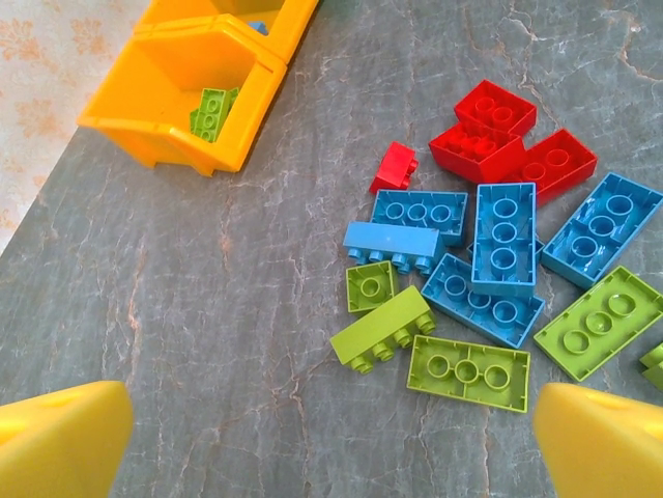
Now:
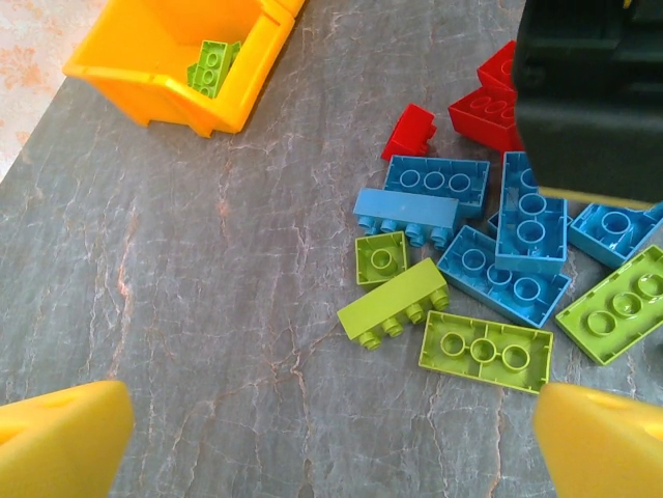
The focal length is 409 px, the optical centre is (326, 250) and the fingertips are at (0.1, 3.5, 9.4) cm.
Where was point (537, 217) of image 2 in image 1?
[509, 244]
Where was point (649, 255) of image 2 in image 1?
[618, 276]
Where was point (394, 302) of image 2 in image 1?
[382, 328]
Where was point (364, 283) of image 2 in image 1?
[355, 311]
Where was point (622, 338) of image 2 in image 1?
[596, 355]
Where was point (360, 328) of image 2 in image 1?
[351, 353]
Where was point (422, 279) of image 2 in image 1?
[407, 305]
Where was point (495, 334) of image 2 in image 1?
[479, 355]
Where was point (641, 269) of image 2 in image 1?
[611, 289]
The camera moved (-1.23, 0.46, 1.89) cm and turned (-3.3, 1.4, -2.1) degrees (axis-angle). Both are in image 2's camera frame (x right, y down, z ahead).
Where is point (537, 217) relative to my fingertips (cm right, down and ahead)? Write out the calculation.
Match in image 1: (509, 244)
Lens distortion: small
Corrected for the turn = (509, 244) rotated by (3.3, -1.4, 2.1) degrees = (498, 227)
Disparity in x = 498 - 537 = -39 px
Pixels from centre = 498 - 326 = 172 px
Depth = (focal length * move right - pixels from centre * move ahead) / disparity = (409 * (-1.23) - 172 * 1.89) / (-39) = (-503.07 - 325.08) / (-39) = -828.15 / (-39) = 21.2 cm
Right of the camera = (x - centre x) * depth / focal length = (537 - 326) * 21.2 / 409 = 10.9 cm
Down from the camera = (y - centre y) * depth / focal length = (217 - 250) * 21.2 / 409 = -1.7 cm
From the fingertips = (right, down, depth) - fingertips = (10.9, -1.7, 21.2) - (0.1, 3.5, 9.4) = (10.8, -5.2, 11.8) cm
Between the fingers? no
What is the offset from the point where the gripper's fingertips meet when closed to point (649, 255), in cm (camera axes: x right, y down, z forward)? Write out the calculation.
Match in image 1: (618, 276)
Lens distortion: small
Corrected for the turn = (618, 276) rotated by (3.3, -1.4, 2.1) degrees = (602, 262)
Disparity in x = 602 - 649 = -47 px
Pixels from centre = 602 - 326 = 276 px
Depth = (focal length * move right - pixels from centre * move ahead) / disparity = (409 * (-1.23) - 276 * 1.89) / (-47) = (-503.07 - 521.64) / (-47) = -1024.71 / (-47) = 21.8 cm
Right of the camera: about 17.5 cm
Down from the camera: about 0.3 cm
From the fingertips = (right, down, depth) - fingertips = (17.5, 0.3, 21.8) - (0.1, 3.5, 9.4) = (17.4, -3.2, 12.4) cm
Between the fingers? no
